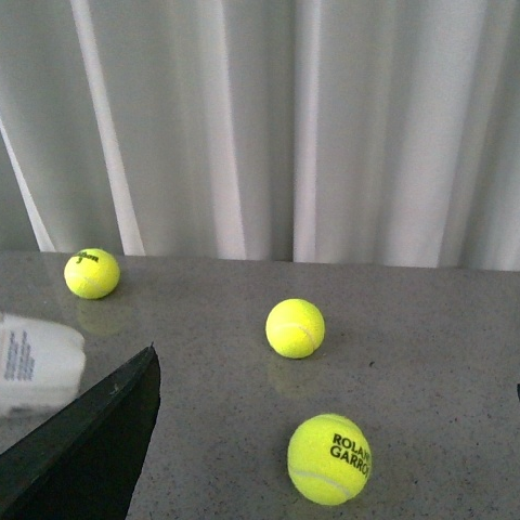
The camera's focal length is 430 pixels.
Question: narrower than 0.026 m, the ball at pixel (x=329, y=454)?
(A) Yes
(B) No
Answer: B

Question: What distance separates the ball at pixel (x=329, y=454) from the camera?
(A) 0.201 m
(B) 0.126 m
(C) 0.322 m
Answer: C

